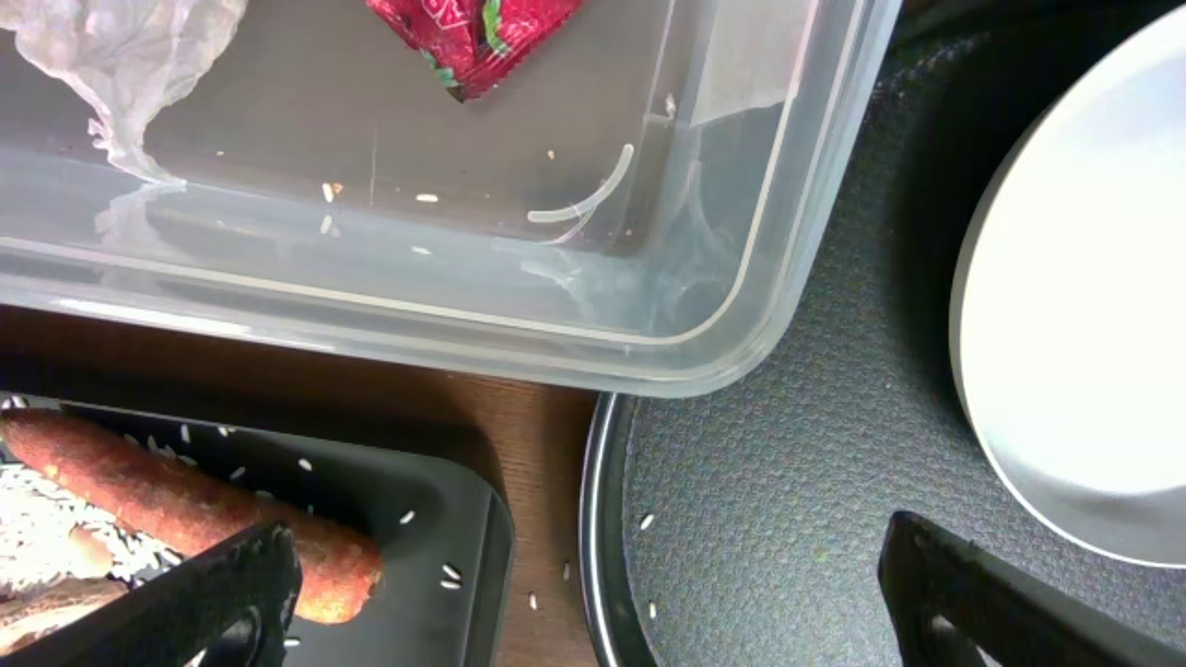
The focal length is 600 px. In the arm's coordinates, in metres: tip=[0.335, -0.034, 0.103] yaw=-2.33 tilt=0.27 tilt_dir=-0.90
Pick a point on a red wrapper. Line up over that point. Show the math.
Red wrapper: at (475, 36)
Where the gripper would land: (578, 375)
Offset right in the image ≈ -0.029 m
Offset up in the image ≈ 0.101 m
Image right, in the arm's axes = (cos(yaw), sin(yaw)) = (cos(-2.33), sin(-2.33)) = (-0.688, -0.725)
Image up, in the arm's axes = (-sin(yaw), cos(yaw)) = (0.725, -0.688)
Move = offset right · image right + offset up · image up = -0.029 · (-0.688, -0.725) + 0.101 · (0.725, -0.688) = (0.093, -0.048) m
Target = tip + move = (0.335, -0.034) + (0.093, -0.048) = (0.428, -0.082) m
Distance to move = √(0.093² + (-0.048)²) = 0.105 m
Lined up already (within 0.02 m)? 0.105 ≥ 0.02, so no
